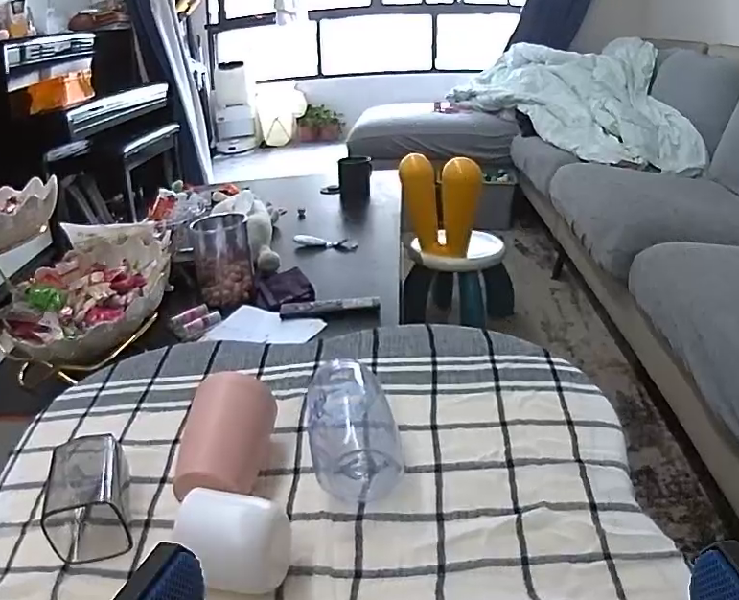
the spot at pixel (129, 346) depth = 0.84 m
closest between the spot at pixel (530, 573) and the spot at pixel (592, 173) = The spot at pixel (530, 573)
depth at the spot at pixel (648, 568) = 0.35 m
